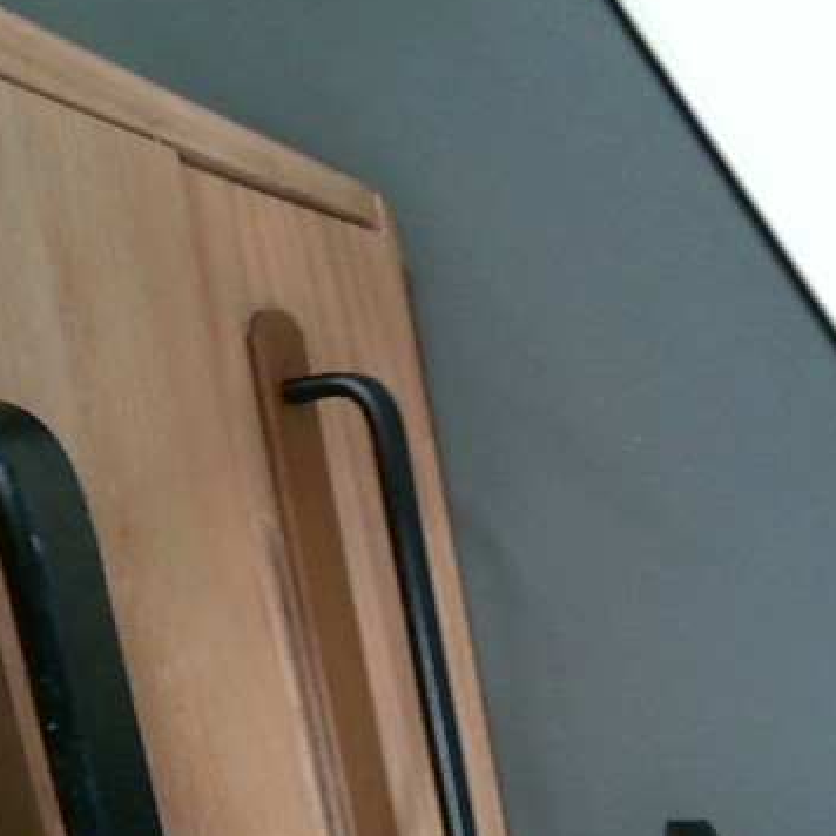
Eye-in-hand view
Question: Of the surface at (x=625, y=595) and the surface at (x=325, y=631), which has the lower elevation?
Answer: the surface at (x=625, y=595)

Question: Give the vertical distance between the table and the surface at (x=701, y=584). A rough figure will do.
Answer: about 0.00 m

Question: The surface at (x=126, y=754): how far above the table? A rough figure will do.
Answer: about 0.27 m

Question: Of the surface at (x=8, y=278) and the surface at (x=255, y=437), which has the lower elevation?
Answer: the surface at (x=255, y=437)

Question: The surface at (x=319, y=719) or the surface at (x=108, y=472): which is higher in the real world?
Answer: the surface at (x=108, y=472)

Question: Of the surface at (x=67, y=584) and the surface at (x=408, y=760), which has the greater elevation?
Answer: the surface at (x=67, y=584)

